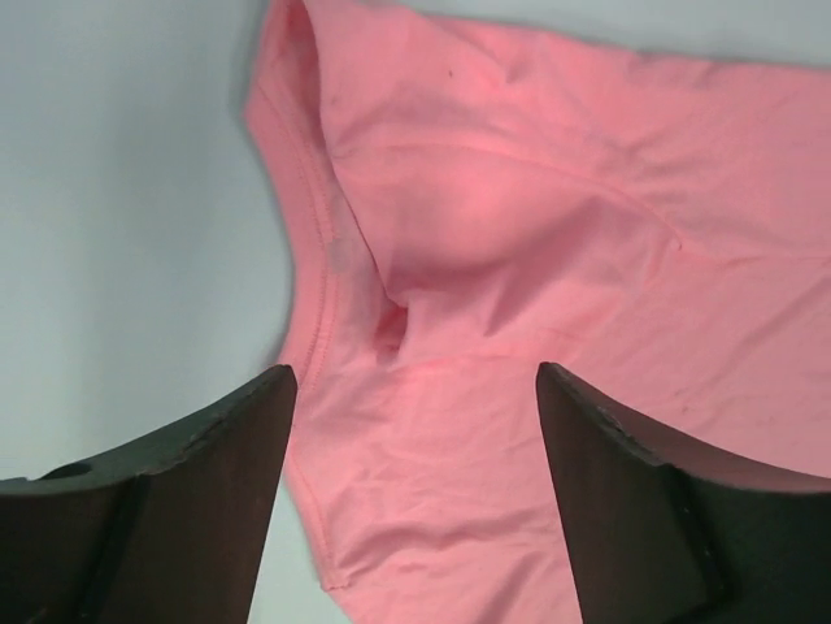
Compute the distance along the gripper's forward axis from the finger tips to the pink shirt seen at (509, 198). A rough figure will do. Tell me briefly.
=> Approximately 132 millimeters.
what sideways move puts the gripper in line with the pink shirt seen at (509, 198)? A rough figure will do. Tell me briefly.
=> 49 millimeters to the right to line up with the pink shirt seen at (509, 198).
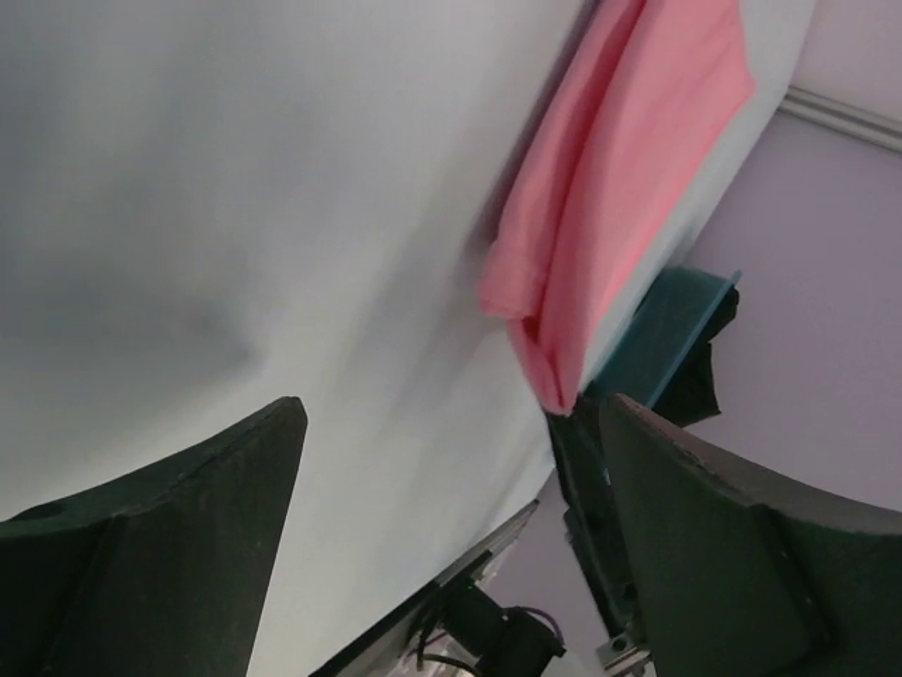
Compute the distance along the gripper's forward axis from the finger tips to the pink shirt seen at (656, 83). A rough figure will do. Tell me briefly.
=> Approximately 139 millimeters.
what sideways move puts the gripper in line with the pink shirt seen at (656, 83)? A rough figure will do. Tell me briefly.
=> 85 millimeters to the right to line up with the pink shirt seen at (656, 83).
